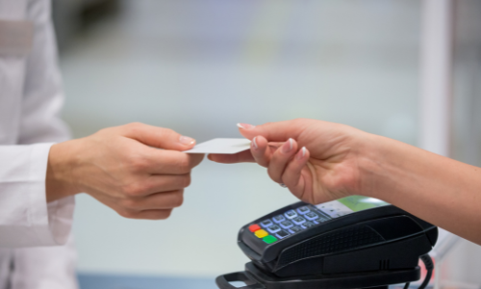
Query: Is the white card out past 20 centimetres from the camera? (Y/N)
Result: Y
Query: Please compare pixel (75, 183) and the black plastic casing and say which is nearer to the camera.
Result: the black plastic casing
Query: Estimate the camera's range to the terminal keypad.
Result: roughly 42.3 centimetres
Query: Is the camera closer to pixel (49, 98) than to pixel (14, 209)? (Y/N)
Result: N
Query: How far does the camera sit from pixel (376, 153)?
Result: roughly 45.8 centimetres
